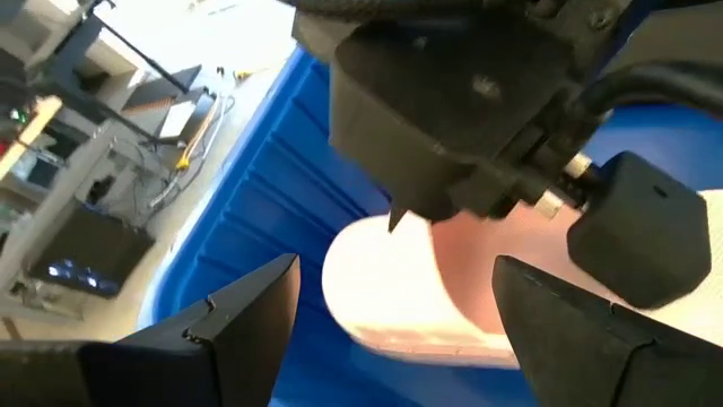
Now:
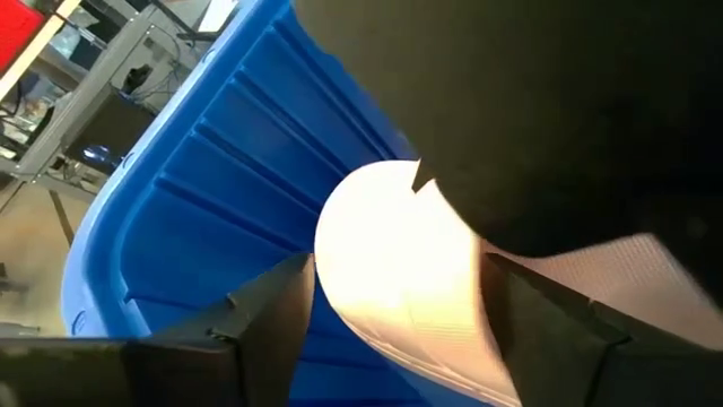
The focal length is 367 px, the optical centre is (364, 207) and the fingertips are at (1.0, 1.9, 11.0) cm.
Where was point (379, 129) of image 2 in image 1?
[352, 195]
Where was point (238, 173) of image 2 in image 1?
[255, 244]
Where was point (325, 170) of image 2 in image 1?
[318, 233]
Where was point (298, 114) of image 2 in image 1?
[292, 194]
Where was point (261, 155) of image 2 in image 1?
[270, 228]
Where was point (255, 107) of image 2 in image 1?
[263, 194]
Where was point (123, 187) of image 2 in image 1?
[173, 267]
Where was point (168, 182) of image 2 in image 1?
[207, 258]
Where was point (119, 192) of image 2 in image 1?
[170, 272]
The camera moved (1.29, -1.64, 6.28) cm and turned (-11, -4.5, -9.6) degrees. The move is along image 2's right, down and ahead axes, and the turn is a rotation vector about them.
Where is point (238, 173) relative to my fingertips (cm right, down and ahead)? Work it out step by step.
Match in image 1: (255, 244)
Lens distortion: small
Without the rotation = (255, 244) rotated by (11, 4.5, 9.6) degrees = (287, 158)
Shift in x = 287 − 238 = 49 px
Pixels from centre = 287 − 364 = -77 px
Depth = (focal length × move right − pixels from centre × move ahead) / shift = (367 × 1.29 − (-77) × 6.28) / 49 = (473.43 − (-483.56)) / 49 = 956.99 / 49 = 19.5 cm
Right of the camera = (x − centre x) × depth / focal length = (238 − 364) × 19.5 / 367 = -6.7 cm
Down from the camera = (y − centre y) × depth / focal length = (173 − 207) × 19.5 / 367 = -1.8 cm
From the fingertips = (right, down, depth) − fingertips = (-6.7, -1.8, 19.5) − (1.0, 1.9, 11.0) = (-7.7, -3.7, 8.5) cm
Between the fingers? no
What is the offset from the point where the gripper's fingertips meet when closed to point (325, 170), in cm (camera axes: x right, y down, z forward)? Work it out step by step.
Match in image 1: (318, 233)
Lens distortion: small
Without the rotation = (318, 233) rotated by (11, 4.5, 9.6) degrees = (349, 157)
Shift in x = 349 − 325 = 24 px
Pixels from centre = 349 − 364 = -15 px
Depth = (focal length × move right − pixels from centre × move ahead) / shift = (367 × 1.29 − (-15) × 6.28) / 24 = (473.43 − (-94.2)) / 24 = 567.63 / 24 = 23.7 cm
Right of the camera = (x − centre x) × depth / focal length = (325 − 364) × 23.7 / 367 = -2.5 cm
Down from the camera = (y − centre y) × depth / focal length = (170 − 207) × 23.7 / 367 = -2.4 cm
From the fingertips = (right, down, depth) − fingertips = (-2.5, -2.4, 23.7) − (1.0, 1.9, 11.0) = (-3.5, -4.3, 12.7) cm
Between the fingers? no
